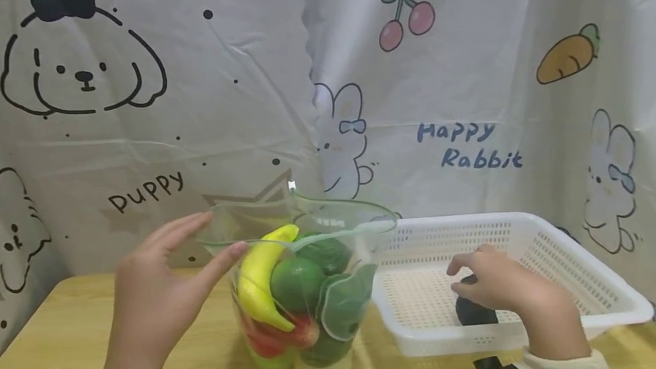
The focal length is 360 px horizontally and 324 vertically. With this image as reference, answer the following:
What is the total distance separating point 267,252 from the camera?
412 mm

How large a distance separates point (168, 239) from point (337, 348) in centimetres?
23.7

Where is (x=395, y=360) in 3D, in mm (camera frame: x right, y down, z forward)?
(94, 277, 514)

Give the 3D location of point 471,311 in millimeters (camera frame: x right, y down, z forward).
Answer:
(215, 211, 556)

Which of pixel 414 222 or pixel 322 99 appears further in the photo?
pixel 414 222

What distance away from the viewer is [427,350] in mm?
508

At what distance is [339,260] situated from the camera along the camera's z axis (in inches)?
17.47

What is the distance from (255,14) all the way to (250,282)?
0.421m

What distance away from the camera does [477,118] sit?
2.237ft

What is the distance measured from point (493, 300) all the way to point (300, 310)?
0.200m

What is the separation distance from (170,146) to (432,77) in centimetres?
46.8

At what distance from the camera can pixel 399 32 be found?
586mm

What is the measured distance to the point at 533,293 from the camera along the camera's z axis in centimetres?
35.7

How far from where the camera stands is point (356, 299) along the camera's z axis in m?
0.396

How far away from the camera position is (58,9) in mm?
465

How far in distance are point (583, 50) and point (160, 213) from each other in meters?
0.794

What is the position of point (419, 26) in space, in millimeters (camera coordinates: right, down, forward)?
(148, -286, 603)

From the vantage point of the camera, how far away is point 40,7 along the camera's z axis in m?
0.459

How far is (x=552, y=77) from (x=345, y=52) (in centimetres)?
38.4

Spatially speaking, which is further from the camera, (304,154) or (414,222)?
(414,222)
